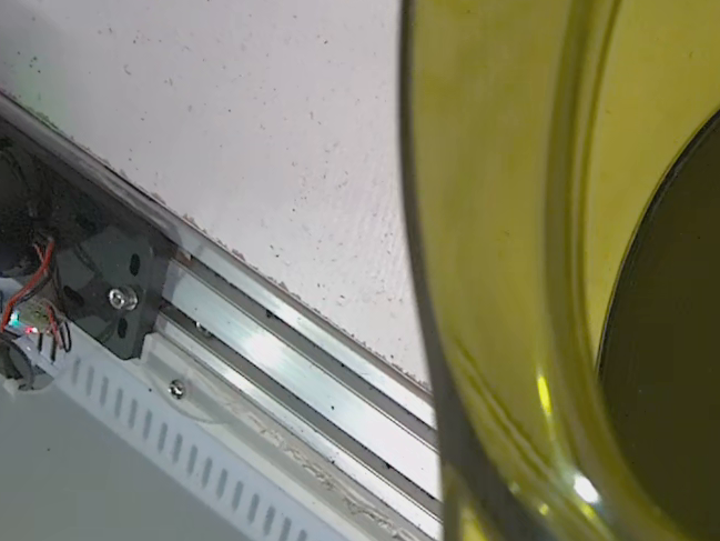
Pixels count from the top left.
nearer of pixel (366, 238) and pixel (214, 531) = Pixel (366, 238)
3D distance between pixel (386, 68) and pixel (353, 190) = 5 centimeters
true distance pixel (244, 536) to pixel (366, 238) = 17 centimeters
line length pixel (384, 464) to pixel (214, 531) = 12 centimeters
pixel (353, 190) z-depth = 35 centimeters
